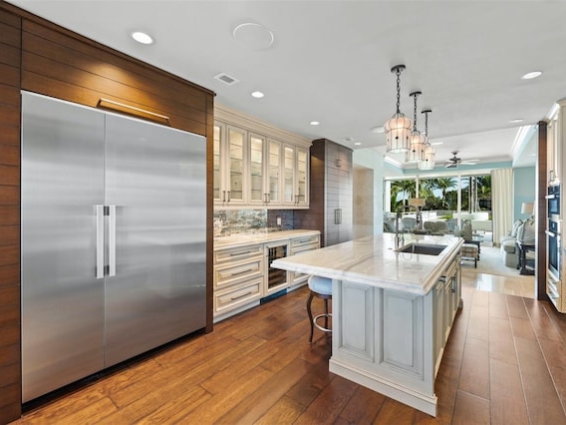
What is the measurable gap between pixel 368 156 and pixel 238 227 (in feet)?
14.0

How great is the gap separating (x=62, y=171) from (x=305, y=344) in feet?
7.79

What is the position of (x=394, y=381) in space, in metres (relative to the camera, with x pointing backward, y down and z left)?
(-1.80, 1.15, -0.76)

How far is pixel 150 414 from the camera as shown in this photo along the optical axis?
67.9 inches

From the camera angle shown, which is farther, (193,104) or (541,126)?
(541,126)

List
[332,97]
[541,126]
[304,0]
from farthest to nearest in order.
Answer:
[541,126]
[332,97]
[304,0]

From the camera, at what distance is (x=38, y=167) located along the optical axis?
177 centimetres

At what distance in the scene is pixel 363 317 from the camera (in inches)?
76.4

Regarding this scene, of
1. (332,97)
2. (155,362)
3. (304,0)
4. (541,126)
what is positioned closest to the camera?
(304,0)

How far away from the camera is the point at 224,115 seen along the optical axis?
10.8 ft

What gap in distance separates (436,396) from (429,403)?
172mm

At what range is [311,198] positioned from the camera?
481 cm

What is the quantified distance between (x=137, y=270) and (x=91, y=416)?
95 cm

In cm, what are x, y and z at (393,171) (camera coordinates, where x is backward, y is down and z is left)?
(-914, -143, -381)

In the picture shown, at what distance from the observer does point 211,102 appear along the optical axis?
9.31 feet

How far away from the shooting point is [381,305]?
1.86m

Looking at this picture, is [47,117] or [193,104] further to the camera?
[193,104]

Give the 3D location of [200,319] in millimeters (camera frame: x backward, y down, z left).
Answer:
(-2734, 1073, 817)

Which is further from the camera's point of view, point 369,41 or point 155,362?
point 155,362

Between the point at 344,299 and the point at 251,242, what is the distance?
1.59 m

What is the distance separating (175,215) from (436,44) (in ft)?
8.16

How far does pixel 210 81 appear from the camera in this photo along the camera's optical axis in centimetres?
260

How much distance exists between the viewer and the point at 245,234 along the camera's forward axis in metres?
3.95
